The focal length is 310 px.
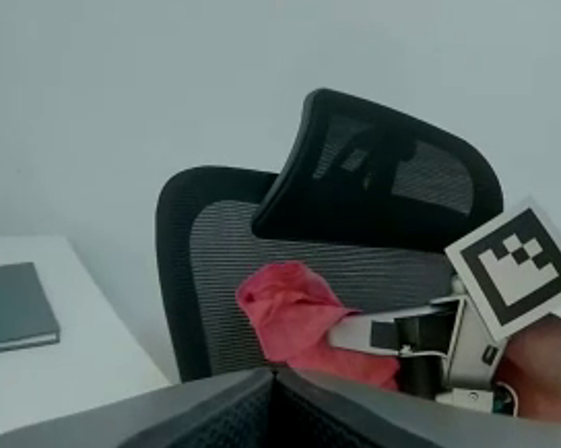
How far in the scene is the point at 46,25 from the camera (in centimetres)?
56.4

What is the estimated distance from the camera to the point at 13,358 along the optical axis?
25.2 centimetres

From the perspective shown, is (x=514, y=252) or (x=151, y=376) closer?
(x=514, y=252)

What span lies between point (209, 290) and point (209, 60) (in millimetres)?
520

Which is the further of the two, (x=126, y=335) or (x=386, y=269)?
(x=386, y=269)

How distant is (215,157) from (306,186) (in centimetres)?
41.6

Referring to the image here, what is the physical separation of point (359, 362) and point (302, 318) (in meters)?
0.059

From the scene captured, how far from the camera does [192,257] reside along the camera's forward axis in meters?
0.323

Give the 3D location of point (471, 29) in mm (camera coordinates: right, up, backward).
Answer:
(479, 480, -632)

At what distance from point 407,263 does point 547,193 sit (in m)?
0.663

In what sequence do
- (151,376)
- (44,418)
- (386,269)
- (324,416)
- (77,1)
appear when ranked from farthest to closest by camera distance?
(77,1) > (386,269) > (151,376) > (44,418) > (324,416)

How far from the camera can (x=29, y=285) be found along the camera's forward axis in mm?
367

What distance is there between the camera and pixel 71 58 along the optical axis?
0.587 m

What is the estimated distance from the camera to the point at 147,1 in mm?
579

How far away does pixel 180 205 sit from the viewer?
311mm

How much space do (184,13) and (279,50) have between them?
0.231 meters

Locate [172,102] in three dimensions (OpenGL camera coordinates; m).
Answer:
(-0.235, 0.266, -0.627)

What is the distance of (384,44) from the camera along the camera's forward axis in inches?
24.83

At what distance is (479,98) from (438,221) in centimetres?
49.2

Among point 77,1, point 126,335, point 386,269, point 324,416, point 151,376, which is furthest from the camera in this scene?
point 77,1

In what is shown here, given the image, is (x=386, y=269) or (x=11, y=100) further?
(x=11, y=100)

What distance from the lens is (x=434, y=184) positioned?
0.388m

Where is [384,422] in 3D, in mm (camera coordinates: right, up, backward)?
(27, -51, -71)
